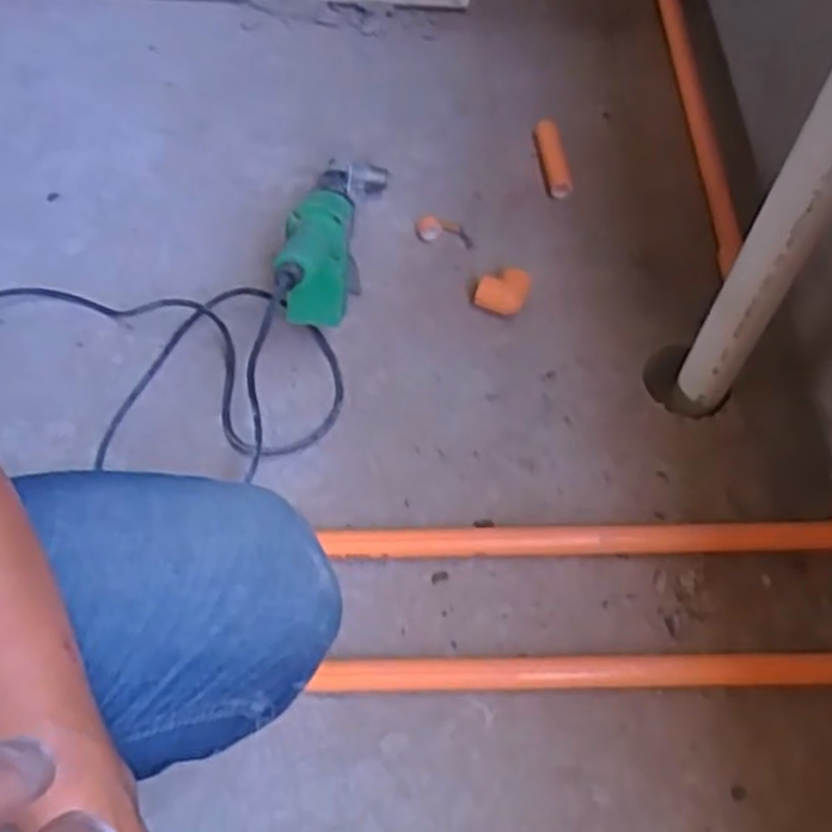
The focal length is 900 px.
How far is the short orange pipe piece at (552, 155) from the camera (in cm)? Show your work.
Endpoints: (542, 119), (563, 199)
Real size ~ 9.8 cm
Size in pixels = sqrt((563 - 542)**2 + (199 - 119)**2) = 83 px
Distance from the camera = focal length * real size / size in pixels = 900 * 9.8 / 83 = 106.3 cm
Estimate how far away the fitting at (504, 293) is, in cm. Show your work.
Endpoints: (471, 294), (529, 294)
Real size ~ 6.2 cm
Size in pixels = 529 - 471 = 58 px
Distance from the camera = focal length * real size / size in pixels = 900 * 6.2 / 58 = 96.2 cm
